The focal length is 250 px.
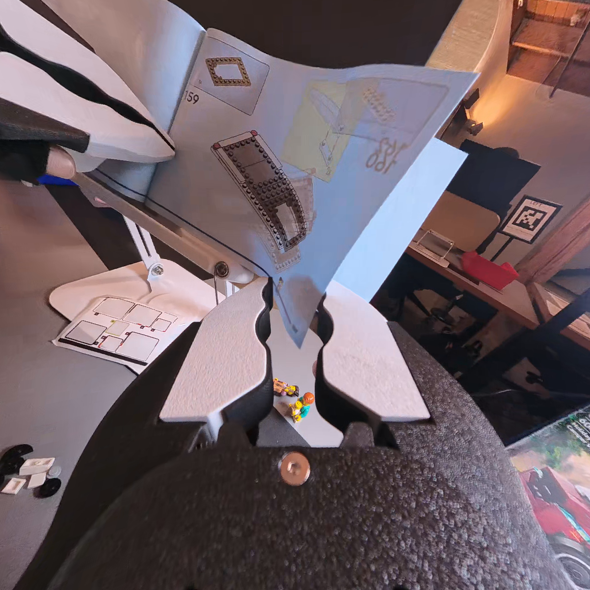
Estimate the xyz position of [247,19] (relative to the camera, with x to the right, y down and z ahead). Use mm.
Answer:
(-30, -173, 156)

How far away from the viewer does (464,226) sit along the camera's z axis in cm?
122.4

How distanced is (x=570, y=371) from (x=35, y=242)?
1930 mm

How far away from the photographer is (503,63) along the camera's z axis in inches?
168.63

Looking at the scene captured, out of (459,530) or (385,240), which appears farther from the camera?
(385,240)

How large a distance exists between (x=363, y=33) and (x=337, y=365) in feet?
0.600

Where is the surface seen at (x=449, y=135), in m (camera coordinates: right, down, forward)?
(2.921, -3.032, 4.693)

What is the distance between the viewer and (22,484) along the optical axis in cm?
16.9

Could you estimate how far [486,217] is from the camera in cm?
113.9

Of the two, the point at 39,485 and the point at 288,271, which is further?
the point at 39,485

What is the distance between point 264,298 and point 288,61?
14.9 centimetres

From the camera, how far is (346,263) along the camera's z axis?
0.511 ft

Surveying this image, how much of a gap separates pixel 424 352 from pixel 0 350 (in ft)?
1.141

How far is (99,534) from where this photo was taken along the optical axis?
4.1cm

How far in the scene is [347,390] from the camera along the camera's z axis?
0.226 ft

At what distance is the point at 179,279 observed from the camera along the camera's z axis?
0.382 meters

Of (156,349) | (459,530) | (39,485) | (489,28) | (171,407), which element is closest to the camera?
(459,530)

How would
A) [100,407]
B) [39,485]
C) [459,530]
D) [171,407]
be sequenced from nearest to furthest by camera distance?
[459,530] → [171,407] → [39,485] → [100,407]

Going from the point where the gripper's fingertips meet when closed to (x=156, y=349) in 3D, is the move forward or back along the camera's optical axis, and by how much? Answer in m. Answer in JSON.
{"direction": "forward", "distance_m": 0.132}

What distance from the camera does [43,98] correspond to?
0.121m

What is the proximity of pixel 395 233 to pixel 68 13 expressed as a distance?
303 mm

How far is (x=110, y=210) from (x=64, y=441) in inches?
16.60

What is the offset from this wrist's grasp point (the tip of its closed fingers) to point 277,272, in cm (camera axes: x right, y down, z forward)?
(-1.1, -0.5, 0.9)

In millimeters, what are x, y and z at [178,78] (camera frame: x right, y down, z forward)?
(-81, -151, 173)

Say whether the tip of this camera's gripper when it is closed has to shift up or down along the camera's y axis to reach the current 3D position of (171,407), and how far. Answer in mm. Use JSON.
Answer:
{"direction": "down", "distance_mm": 38}

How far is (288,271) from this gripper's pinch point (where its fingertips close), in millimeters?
6

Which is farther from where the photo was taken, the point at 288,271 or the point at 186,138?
the point at 186,138
